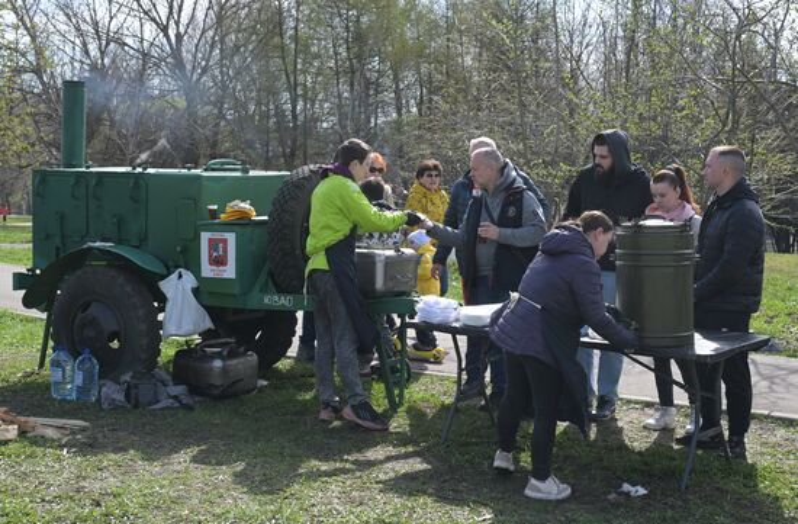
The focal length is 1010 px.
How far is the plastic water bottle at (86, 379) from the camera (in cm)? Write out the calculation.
Opposite edges: (87, 349), (86, 402)
Physical size ≈ 38.9 cm
Apparent size = √((87 - 86)² + (402 - 349)²) = 53 px
Distance from the camera = focal length × physical size / apparent size = 1010 × 38.9 / 53 = 741.3 cm
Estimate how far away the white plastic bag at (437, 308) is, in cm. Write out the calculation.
Opposite edges: (415, 307), (459, 313)
Physical size ≈ 27.6 cm
Apparent size = √((459 - 415)² + (313 - 307)²) = 44 px
Distance from the camera = focal length × physical size / apparent size = 1010 × 27.6 / 44 = 633.5 cm
